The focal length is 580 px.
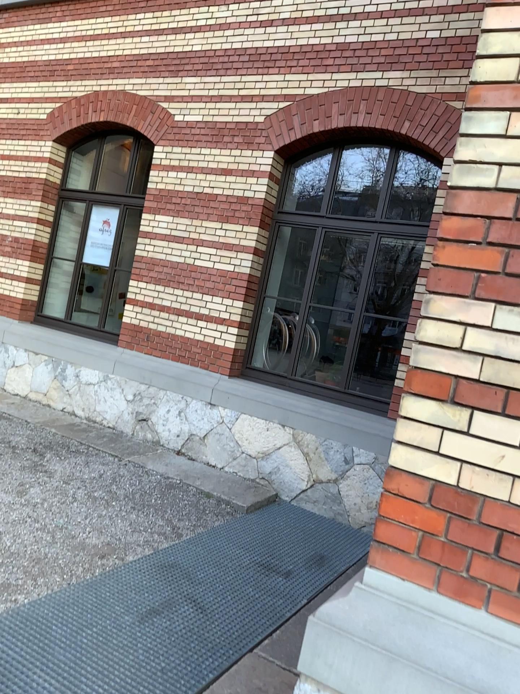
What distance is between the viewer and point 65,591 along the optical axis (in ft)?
10.1

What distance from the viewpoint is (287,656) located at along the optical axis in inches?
111

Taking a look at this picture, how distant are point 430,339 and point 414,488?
40cm

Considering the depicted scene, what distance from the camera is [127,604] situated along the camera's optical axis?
306 cm

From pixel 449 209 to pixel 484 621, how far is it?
3.47ft

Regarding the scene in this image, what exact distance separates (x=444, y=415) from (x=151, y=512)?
335 cm

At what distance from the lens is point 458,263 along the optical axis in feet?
5.01

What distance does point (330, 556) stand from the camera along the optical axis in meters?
4.24

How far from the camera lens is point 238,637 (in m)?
2.95

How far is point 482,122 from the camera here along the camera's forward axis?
4.99 feet

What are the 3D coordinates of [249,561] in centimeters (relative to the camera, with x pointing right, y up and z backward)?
(-7, -151, -392)

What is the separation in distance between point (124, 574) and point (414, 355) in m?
2.56

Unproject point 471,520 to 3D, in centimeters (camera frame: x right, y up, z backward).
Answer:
(54, -46, -147)

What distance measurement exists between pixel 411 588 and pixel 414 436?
398 millimetres

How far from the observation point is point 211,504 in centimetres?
480

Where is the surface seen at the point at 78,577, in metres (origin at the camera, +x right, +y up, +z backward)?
(-1.02, -1.34, -3.25)

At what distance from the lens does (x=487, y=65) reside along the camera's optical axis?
155cm

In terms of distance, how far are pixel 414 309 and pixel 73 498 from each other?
3.53 metres
